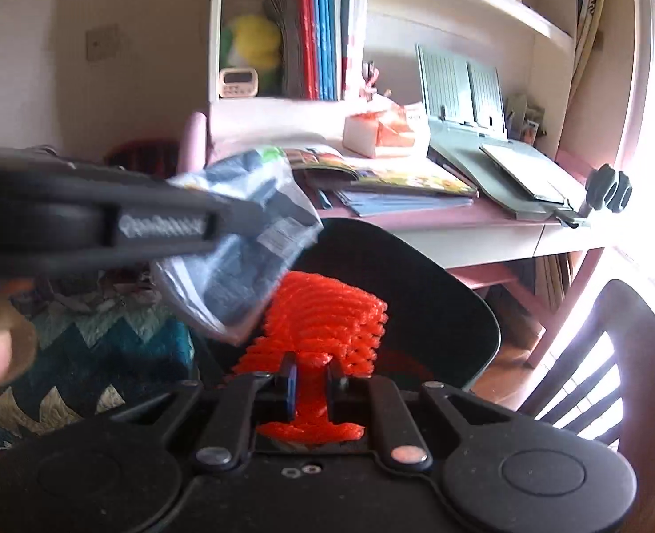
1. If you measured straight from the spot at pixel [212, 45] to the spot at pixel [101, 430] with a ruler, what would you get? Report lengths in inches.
around 25.5 in
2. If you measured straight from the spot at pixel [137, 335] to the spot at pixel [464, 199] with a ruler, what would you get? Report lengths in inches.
around 27.0 in
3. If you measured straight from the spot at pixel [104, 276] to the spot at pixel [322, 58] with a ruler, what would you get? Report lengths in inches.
around 28.1 in
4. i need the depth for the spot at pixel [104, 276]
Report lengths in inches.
around 27.4 in
